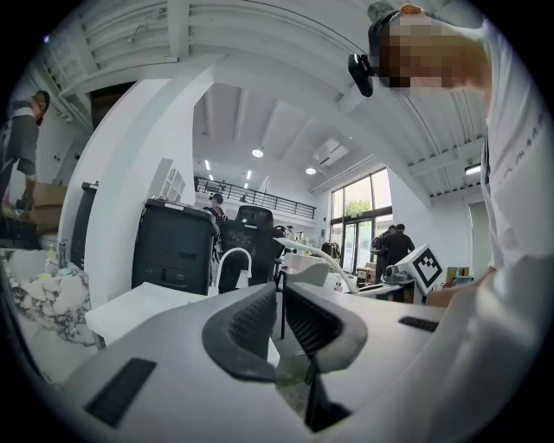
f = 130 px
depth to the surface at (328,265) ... 3.6 feet.
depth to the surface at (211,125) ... 15.0 feet.
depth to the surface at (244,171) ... 19.9 feet.
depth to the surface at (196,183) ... 18.1 feet.
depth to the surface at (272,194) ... 21.5 feet.
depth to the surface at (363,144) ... 4.7 feet.
